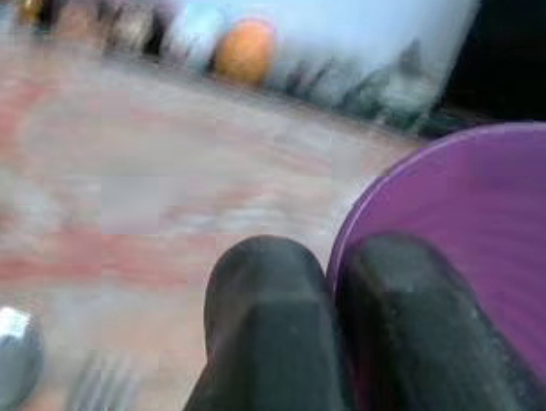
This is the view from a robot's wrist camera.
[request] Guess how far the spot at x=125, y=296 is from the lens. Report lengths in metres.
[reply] 0.365 metres
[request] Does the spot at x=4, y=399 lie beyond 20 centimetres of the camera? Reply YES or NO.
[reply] YES
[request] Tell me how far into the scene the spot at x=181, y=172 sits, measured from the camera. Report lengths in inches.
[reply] 20.6 inches
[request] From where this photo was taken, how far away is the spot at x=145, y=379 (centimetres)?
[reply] 31.2 centimetres
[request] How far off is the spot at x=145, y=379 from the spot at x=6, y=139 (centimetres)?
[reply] 25.9 centimetres
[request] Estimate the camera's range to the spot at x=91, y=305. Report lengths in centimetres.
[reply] 35.2 centimetres
